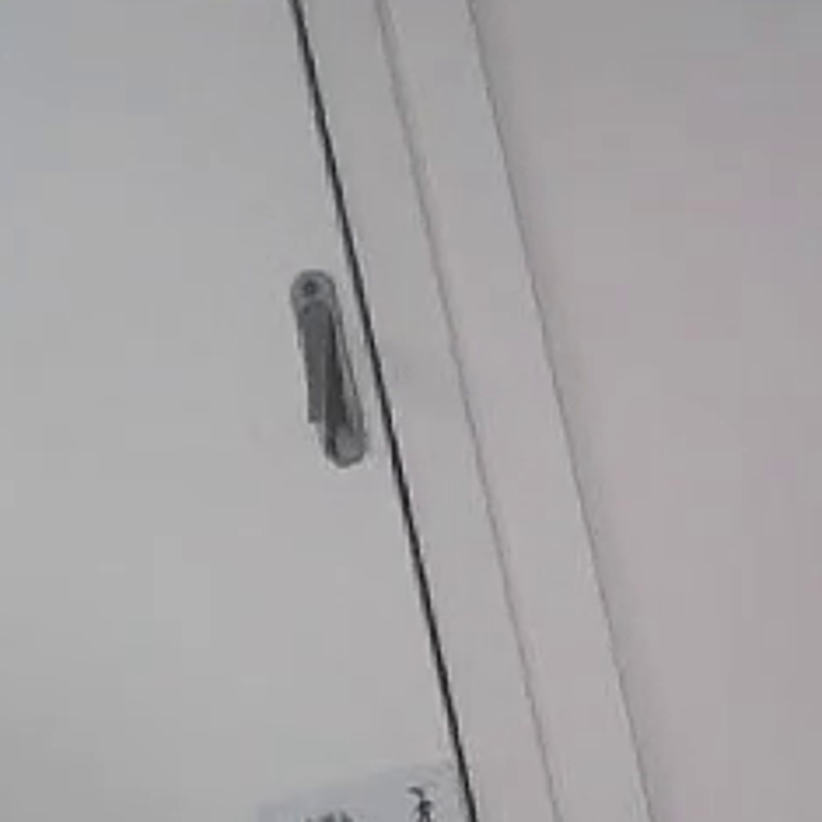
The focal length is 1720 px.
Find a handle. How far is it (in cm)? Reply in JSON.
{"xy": [327, 369], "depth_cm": 117.8}
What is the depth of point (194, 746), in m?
1.227
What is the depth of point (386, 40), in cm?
119.9
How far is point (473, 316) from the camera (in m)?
1.190
